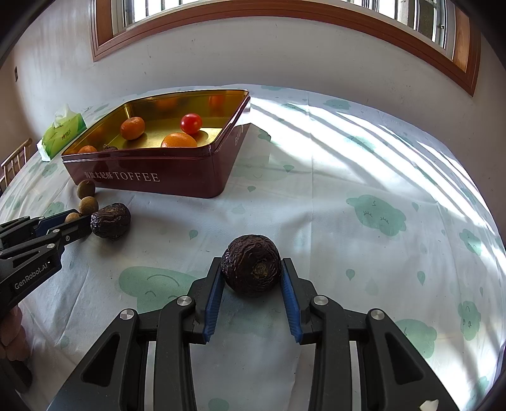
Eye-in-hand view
* **the wrinkled dark fruit width across:** 1.3 inches
* **nearer to lens (the tabletop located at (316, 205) / the cloth):** the tabletop
